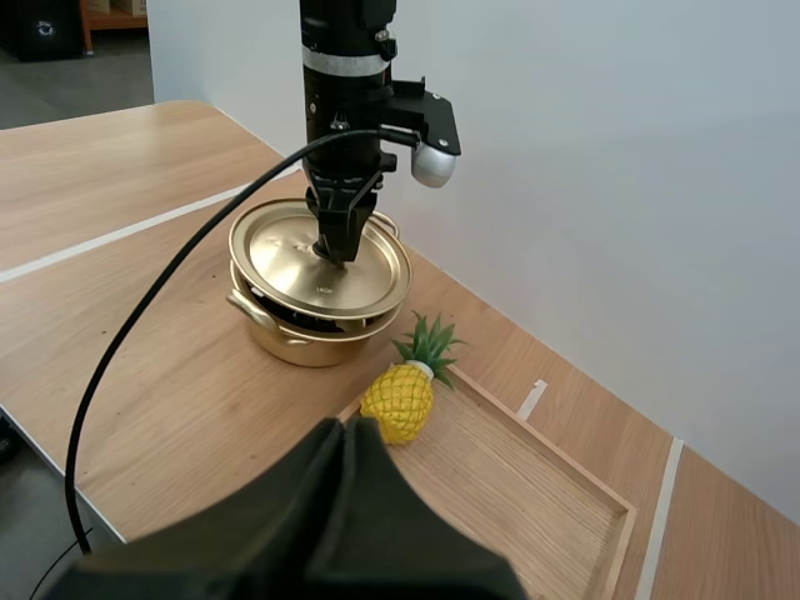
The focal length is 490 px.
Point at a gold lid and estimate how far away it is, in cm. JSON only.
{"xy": [273, 236], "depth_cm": 43.7}
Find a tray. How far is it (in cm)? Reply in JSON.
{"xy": [481, 468], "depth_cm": 44.3}
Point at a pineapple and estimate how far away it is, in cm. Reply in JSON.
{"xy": [398, 399], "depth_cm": 39.8}
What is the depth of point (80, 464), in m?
0.350
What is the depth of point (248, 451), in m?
0.395
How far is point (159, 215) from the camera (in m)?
0.548
